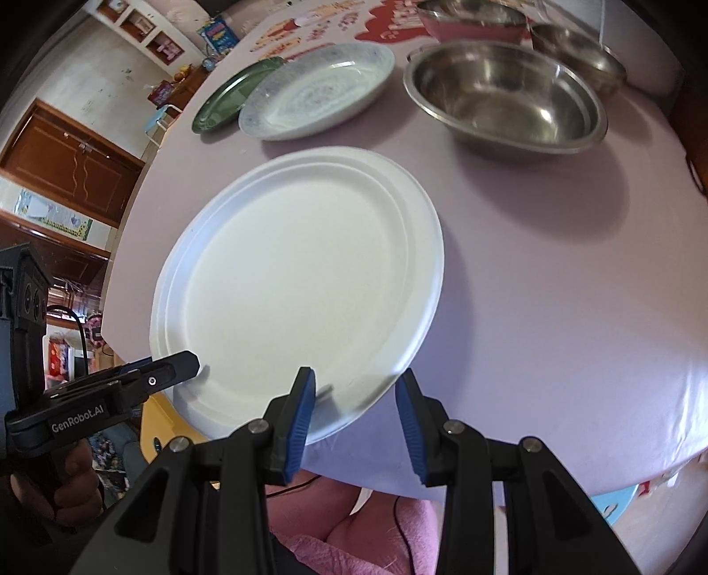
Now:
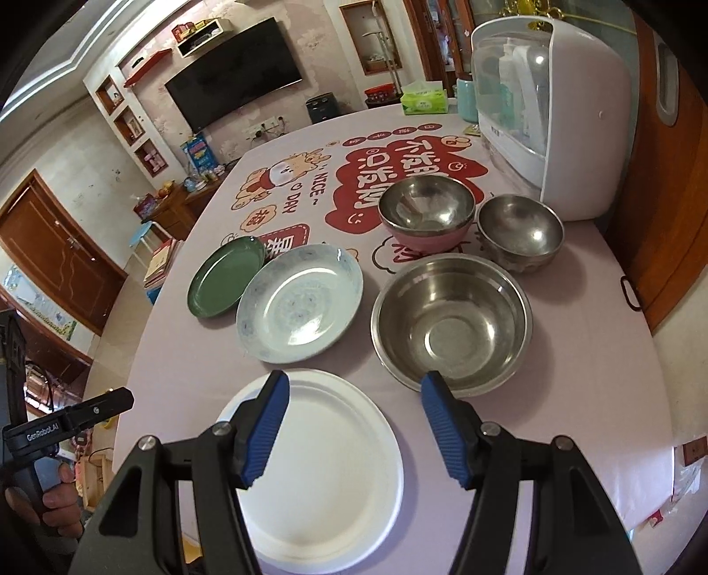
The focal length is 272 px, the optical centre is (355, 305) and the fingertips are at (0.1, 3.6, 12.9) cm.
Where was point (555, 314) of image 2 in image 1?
[622, 143]
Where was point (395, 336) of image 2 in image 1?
[436, 97]
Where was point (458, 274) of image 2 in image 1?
[510, 63]
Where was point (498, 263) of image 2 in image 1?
[557, 61]
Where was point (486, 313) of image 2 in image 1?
[544, 106]
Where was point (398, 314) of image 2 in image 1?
[439, 80]
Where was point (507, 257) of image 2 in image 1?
[567, 62]
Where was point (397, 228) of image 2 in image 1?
[438, 19]
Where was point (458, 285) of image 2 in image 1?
[510, 74]
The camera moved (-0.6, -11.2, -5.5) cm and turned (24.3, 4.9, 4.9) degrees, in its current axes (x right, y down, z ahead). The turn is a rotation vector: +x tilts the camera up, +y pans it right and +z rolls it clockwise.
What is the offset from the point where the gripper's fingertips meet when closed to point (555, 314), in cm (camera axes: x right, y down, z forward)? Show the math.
Match in image 1: (622, 143)
Lens distortion: too large to triangulate
Depth by eye ~ 24.6 cm
Right of the camera ~ 22.6 cm
Down from the camera ~ 1.0 cm
From the fingertips = (right, down, depth) - fingertips = (22.6, 1.0, 24.6) - (0.1, 3.6, 12.9) = (22.5, -2.6, 11.7) cm
Would closing now pinch that exact spot? no
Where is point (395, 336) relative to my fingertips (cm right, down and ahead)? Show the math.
Match in image 1: (436, 97)
Lens distortion: too large to triangulate
Depth by eye ~ 26.4 cm
Right of the camera = (x - centre x) * depth / focal length = (395 - 355) * 26.4 / 272 = 3.9 cm
Down from the camera = (y - centre y) * depth / focal length = (336 - 305) * 26.4 / 272 = 3.0 cm
From the fingertips = (right, down, depth) - fingertips = (3.9, 3.0, 26.4) - (0.1, 3.6, 12.9) = (3.8, -0.6, 13.5) cm
Would closing now pinch that exact spot? no
